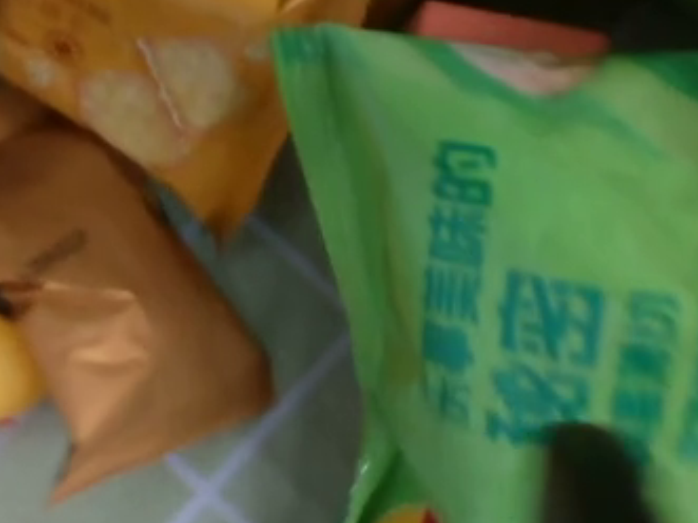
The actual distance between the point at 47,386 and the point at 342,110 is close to 7.9 cm.
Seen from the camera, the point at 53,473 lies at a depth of 26.3 cm.
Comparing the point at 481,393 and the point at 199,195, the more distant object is the point at 199,195.
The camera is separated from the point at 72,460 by 23.6 cm.
